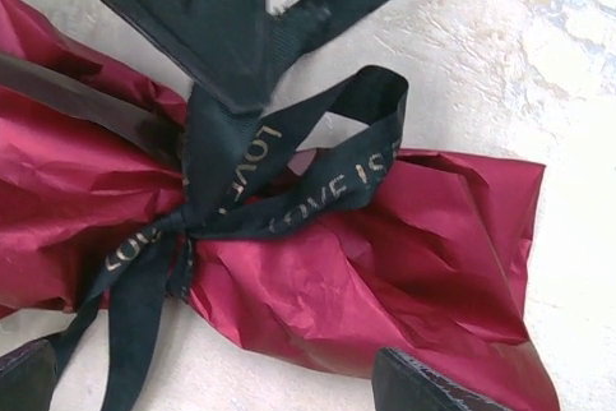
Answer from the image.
Hooking the black ribbon located at (147,271) and towing it leftward across the picture would take it which way, toward the centre or away from the centre?
[1] away from the centre
[2] toward the centre

1

Rotate the picture 90 degrees clockwise: which edge, top or bottom, is the black ribbon located at (147,271) now closer to?
[1] bottom
[2] top

2

